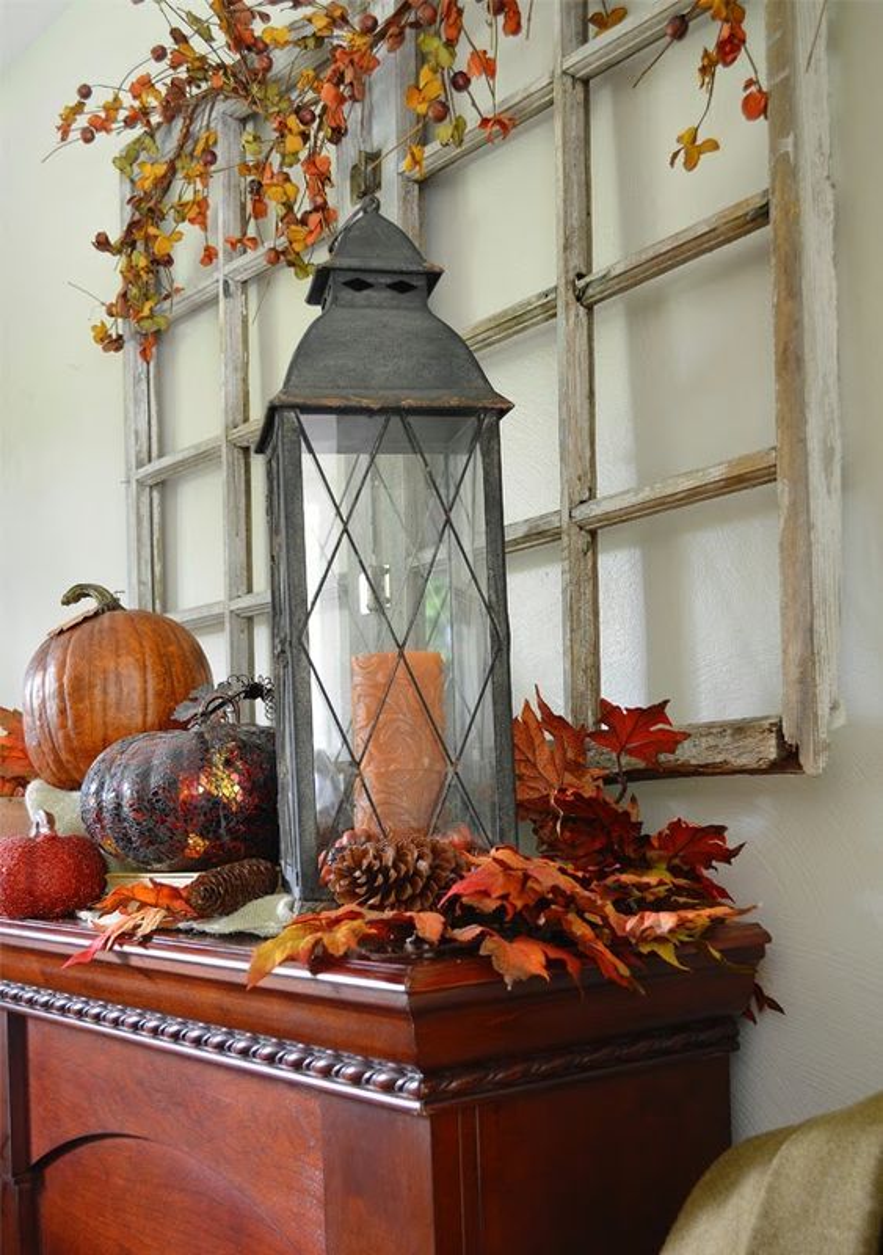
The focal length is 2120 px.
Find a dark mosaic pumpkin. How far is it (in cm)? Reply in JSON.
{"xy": [185, 797], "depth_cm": 193.4}
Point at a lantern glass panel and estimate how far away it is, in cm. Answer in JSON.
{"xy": [399, 622], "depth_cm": 176.0}
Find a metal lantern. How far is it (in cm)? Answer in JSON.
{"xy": [385, 565], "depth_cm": 176.9}
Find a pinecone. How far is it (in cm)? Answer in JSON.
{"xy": [392, 871], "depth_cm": 161.7}
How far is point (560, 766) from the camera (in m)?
1.83
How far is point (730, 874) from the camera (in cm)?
185.0
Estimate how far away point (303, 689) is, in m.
1.77
